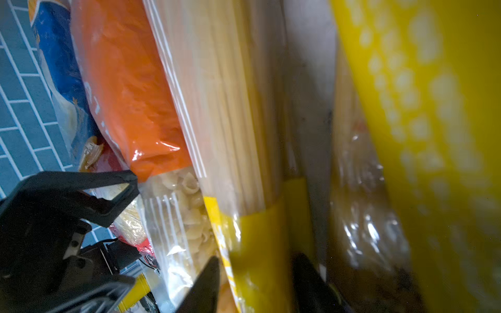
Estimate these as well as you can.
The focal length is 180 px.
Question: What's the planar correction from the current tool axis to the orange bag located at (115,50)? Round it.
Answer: left by 8 centimeters, then up by 10 centimeters

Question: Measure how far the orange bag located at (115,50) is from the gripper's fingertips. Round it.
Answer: ~14 centimeters

